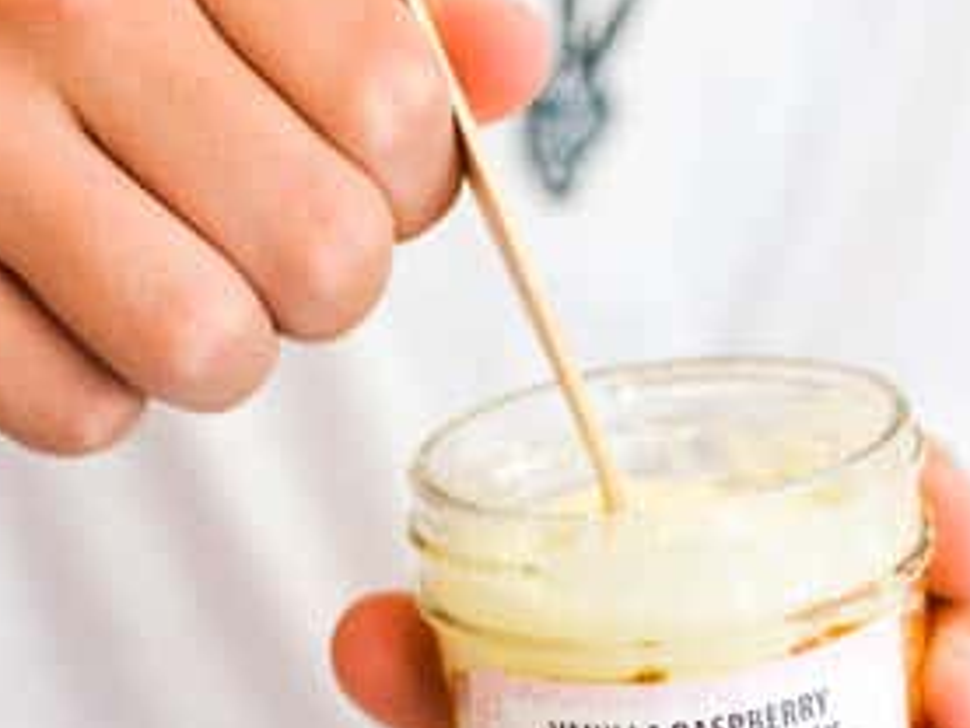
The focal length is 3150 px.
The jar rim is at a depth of 17.8 inches.
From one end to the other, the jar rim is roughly 2.6 inches.
